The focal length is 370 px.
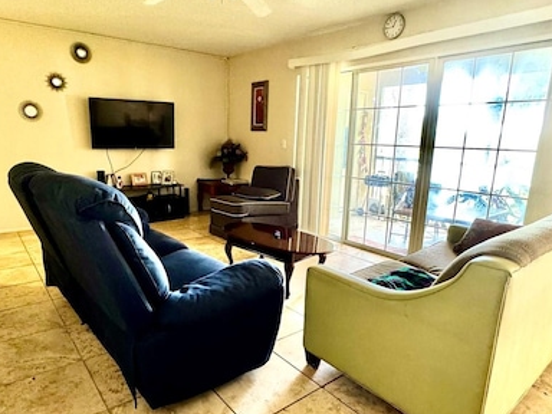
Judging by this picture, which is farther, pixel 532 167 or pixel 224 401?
pixel 532 167

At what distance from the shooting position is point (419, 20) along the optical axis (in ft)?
11.1

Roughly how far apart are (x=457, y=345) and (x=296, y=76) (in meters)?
3.90

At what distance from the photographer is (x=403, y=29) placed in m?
3.47

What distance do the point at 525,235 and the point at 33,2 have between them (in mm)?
4164

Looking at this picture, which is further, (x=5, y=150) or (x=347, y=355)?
(x=5, y=150)

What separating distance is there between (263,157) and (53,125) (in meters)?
2.66

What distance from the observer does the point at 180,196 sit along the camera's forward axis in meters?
5.17

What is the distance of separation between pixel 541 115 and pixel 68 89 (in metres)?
4.75

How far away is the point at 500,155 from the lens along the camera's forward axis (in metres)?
3.07

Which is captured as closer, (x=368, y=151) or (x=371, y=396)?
(x=371, y=396)

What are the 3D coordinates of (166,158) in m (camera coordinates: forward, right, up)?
(5.28, -1.62, 0.69)

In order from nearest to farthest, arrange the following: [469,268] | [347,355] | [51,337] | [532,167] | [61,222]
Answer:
[469,268], [61,222], [347,355], [51,337], [532,167]

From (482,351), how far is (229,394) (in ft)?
3.63

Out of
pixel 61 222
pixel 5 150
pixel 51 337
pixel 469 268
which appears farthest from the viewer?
pixel 5 150

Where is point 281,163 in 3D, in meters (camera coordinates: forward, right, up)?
(4.93, 0.04, 0.57)

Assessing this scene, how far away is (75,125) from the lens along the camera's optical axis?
175 inches

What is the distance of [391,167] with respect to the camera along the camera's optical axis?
381cm

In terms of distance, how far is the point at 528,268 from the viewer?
119 cm

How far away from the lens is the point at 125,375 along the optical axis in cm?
152

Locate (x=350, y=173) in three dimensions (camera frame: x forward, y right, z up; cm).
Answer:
(423, 82, 37)

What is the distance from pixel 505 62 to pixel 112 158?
172 inches

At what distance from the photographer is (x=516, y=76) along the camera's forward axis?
296cm
